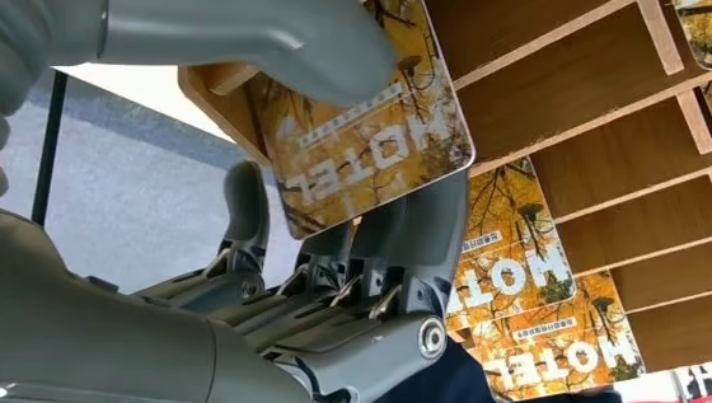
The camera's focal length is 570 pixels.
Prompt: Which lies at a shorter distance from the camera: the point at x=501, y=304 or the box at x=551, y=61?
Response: The box at x=551, y=61

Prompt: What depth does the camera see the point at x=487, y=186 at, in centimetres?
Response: 15.5cm

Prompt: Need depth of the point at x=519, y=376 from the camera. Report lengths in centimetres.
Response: 19.3cm

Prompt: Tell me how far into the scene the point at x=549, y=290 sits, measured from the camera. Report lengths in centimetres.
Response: 14.8cm

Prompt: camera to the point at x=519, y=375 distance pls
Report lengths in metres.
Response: 0.193m

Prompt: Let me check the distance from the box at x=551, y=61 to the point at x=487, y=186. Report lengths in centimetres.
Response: 3.8cm

